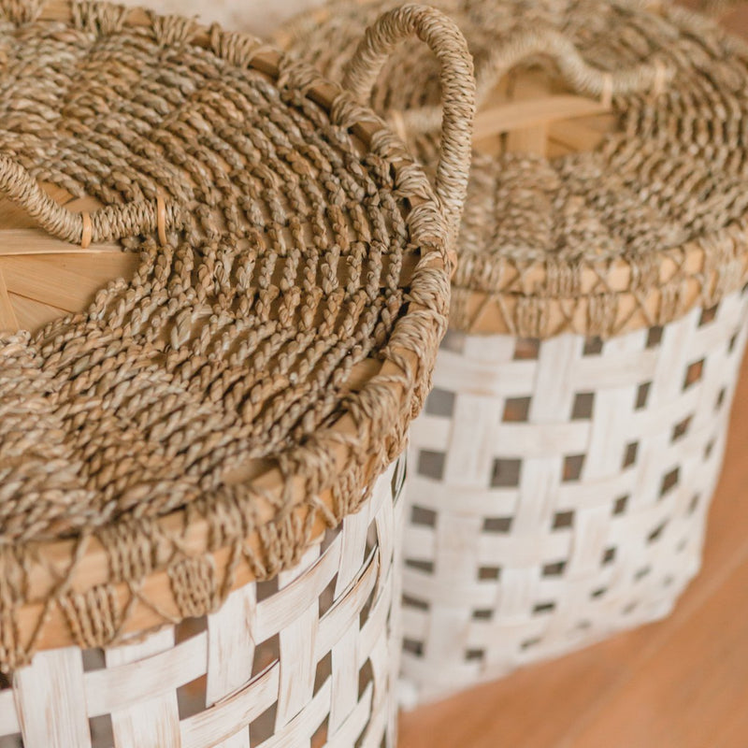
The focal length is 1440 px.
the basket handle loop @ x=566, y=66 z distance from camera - 87 centimetres
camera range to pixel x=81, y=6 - 75 centimetres
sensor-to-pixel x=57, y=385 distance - 61 centimetres
